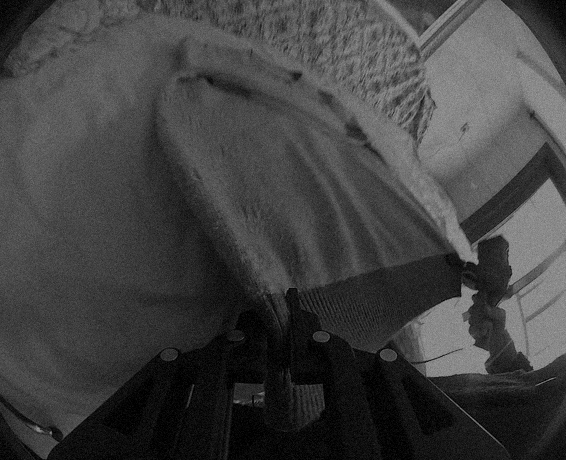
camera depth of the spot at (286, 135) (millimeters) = 256
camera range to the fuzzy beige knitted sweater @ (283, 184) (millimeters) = 198
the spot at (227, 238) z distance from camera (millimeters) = 105
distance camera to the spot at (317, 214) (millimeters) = 194
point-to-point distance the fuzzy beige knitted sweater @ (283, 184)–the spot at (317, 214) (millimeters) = 42
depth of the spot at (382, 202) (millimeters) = 268
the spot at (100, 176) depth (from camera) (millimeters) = 120
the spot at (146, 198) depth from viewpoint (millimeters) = 135
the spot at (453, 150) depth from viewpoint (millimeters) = 1274
